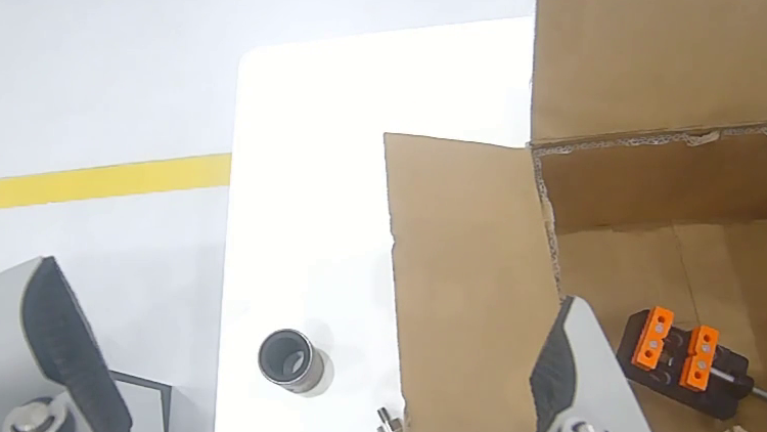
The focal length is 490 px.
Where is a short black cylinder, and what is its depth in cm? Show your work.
Location: (292, 359)
Edge pixels: (271, 381), (309, 343)
Span in the image = √((309 - 271)² + (381 - 343)²) = 54 px
True span ≈ 4.8 cm
Depth = focal length × true span / span in the image = 490 × 4.8 / 54 = 43.6 cm
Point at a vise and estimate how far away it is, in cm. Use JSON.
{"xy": [686, 364], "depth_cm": 42.0}
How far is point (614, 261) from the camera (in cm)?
50.1
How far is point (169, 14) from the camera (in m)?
1.543
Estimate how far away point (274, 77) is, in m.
0.637
